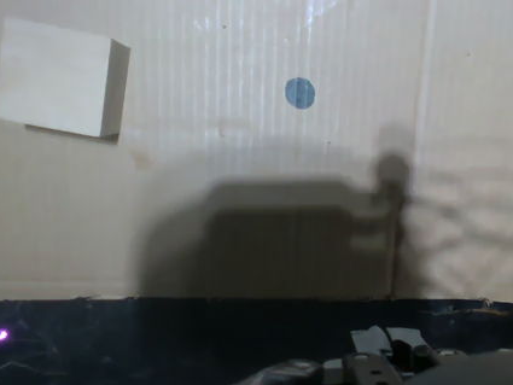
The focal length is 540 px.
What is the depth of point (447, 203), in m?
0.42
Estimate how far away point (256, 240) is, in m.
0.41
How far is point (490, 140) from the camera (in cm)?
40.8
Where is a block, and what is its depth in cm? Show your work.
Pixel: (63, 65)
Opposite edges: (52, 128), (70, 31)
Apparent span = √((70 - 52)² + (128 - 31)²) = 99 px
True span ≈ 5.6 cm
Depth = focal length · true span / apparent span = 540 · 5.6 / 99 = 30.5 cm
